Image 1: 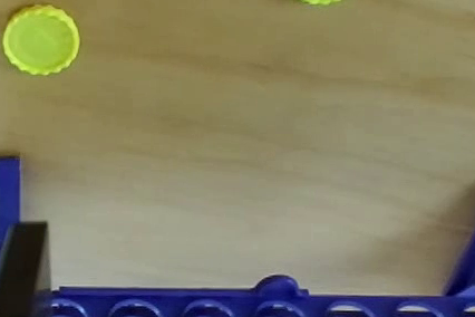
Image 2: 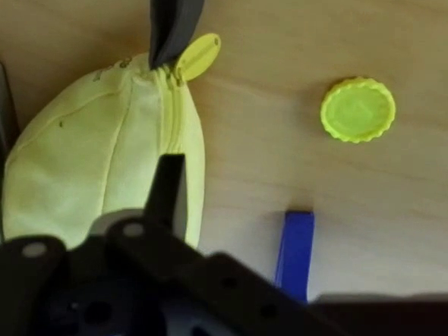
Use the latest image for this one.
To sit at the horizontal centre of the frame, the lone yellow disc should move left.
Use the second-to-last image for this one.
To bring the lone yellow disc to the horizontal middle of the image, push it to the right.
